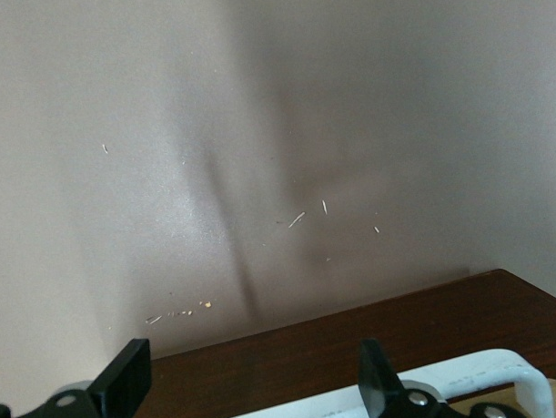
Which is farther away in this picture, the surface at column 0, row 25 or the white handle at column 490, row 373? Answer in a sentence.
Looking at the surface at column 0, row 25 and the white handle at column 490, row 373, the one further back is the surface at column 0, row 25.
Camera distance of the surface at column 445, row 205? Answer in a sentence.
The surface at column 445, row 205 sits 284 mm from the camera.
Let me know the depth of the surface at column 516, row 35. Answer in a sentence.
The camera is separated from the surface at column 516, row 35 by 260 mm.
Tell me the distance from the viewpoint to the surface at column 240, row 67. Answer in a sentence.
From the lens, the surface at column 240, row 67 is about 249 mm away.
Q: distance between the white handle at column 490, row 373 and the surface at column 445, row 205? Answer in a sentence.
The real-world distance between the white handle at column 490, row 373 and the surface at column 445, row 205 is approximately 156 mm.
What's the camera's distance to the surface at column 45, row 27? Answer in a sentence.
Looking through the camera, the surface at column 45, row 27 is about 234 mm away.
how far is it the surface at column 125, row 195 to the surface at column 0, row 25
Answer in a sentence.
The distance of the surface at column 125, row 195 from the surface at column 0, row 25 is about 133 mm.
I'd like the distance from the camera to the surface at column 428, row 320. Answer in a sentence.
The camera sees the surface at column 428, row 320 at a depth of 252 mm.
